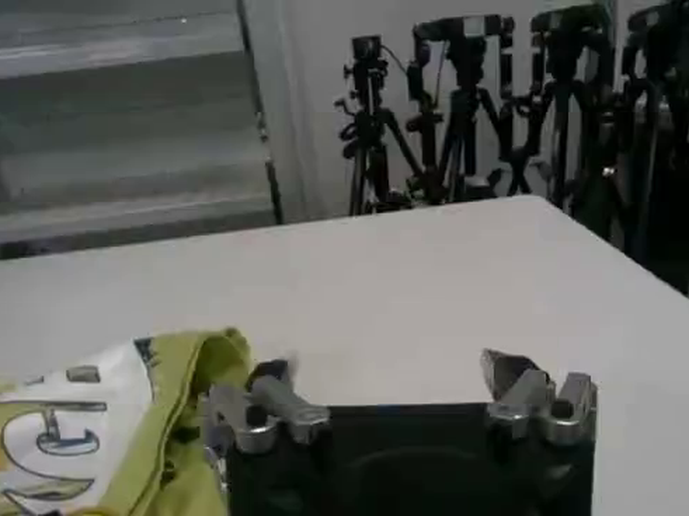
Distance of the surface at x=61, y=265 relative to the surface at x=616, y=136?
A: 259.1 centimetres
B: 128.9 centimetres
B: 128.9 centimetres
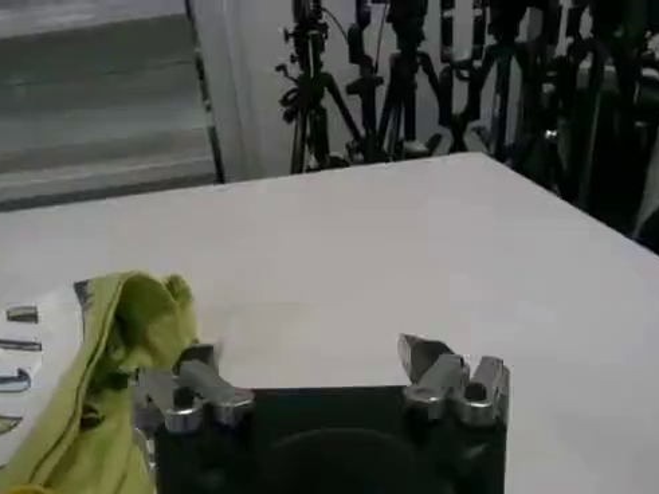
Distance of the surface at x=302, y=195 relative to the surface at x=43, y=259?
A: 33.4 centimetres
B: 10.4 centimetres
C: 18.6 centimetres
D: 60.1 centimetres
A: 33.4 centimetres
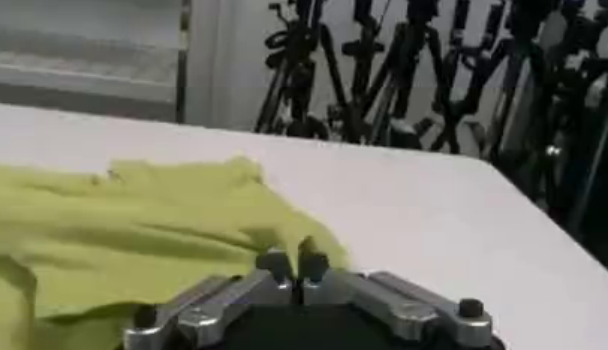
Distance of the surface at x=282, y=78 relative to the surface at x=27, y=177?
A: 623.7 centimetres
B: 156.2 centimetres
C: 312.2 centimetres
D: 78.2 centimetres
D: 78.2 centimetres
